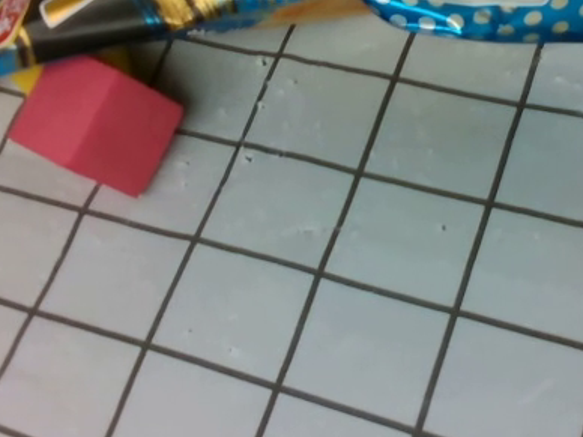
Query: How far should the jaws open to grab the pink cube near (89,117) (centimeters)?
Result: Best guess: 4.6 centimeters.
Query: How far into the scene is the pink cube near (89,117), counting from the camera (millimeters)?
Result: Maybe 294 millimeters.
